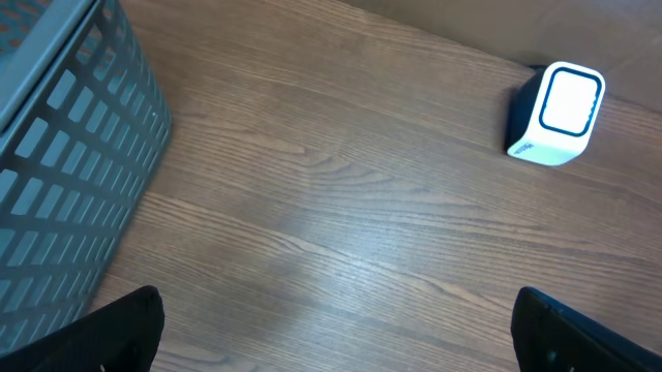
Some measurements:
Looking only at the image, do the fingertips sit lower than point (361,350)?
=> No.
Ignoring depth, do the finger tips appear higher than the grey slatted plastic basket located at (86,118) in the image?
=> No.
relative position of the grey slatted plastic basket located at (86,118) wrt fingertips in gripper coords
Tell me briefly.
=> 7.3 inches left, 0.3 inches up and 7.0 inches forward, gripper frame.
